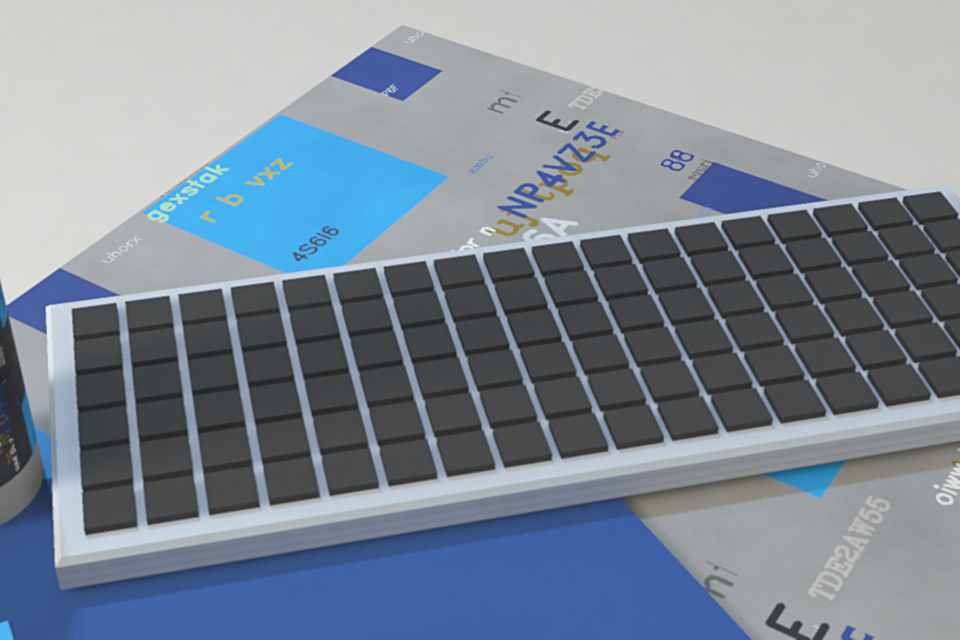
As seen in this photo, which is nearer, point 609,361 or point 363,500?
point 363,500

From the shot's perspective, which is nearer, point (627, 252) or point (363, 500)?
point (363, 500)

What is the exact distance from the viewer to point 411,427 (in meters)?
0.525

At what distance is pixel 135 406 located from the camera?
533 millimetres

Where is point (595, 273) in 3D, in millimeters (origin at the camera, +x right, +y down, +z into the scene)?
(43, -17, 592)

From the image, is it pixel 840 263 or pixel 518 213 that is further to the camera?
pixel 518 213

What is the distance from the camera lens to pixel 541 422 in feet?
1.746

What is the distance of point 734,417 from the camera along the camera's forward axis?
530 mm

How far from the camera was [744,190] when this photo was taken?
2.186 ft

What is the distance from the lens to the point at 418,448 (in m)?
0.518

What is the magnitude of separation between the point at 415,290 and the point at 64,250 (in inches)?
53.56

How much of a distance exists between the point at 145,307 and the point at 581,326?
15.7cm

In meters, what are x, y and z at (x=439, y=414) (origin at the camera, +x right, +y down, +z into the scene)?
(-0.013, 0.031, 0.530)

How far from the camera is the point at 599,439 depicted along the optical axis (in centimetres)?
52.1

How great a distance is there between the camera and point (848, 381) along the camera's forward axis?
0.544 metres

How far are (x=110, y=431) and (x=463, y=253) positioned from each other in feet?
0.506

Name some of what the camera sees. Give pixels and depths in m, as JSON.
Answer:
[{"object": "keyboard", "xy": [497, 381], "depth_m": 0.543}]

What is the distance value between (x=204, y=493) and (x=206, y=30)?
1850 mm
